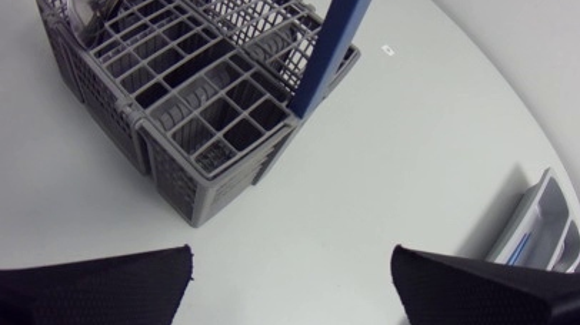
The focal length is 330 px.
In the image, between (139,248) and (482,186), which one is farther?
(482,186)

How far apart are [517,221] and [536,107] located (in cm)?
37.1

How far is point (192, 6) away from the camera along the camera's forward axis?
0.611ft

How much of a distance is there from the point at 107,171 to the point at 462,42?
2.002 ft

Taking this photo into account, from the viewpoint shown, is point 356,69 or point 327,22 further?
point 356,69

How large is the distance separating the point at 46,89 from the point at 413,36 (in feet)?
1.666

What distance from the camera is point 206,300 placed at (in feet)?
0.761

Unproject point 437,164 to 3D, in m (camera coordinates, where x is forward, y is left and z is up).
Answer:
(0.370, -0.181, -0.002)

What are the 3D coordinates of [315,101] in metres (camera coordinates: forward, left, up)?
(0.172, -0.013, 0.033)

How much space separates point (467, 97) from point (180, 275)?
1.634ft

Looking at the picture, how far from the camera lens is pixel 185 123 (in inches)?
6.18

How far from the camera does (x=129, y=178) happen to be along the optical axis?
0.817 feet

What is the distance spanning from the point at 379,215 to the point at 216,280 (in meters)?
0.169

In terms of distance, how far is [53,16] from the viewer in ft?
0.502

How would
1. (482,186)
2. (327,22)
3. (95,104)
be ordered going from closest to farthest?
(327,22) → (95,104) → (482,186)

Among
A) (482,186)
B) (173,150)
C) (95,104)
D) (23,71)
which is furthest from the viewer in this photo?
(482,186)

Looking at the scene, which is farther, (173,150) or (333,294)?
(333,294)

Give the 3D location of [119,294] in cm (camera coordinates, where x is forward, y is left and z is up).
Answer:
(6.6, 4.1, -3.1)

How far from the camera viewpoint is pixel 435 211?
1.114ft

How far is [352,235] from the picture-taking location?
295 millimetres

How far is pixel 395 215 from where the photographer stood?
319 millimetres

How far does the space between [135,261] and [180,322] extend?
17.7 cm

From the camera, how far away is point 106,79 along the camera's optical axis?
5.91 inches
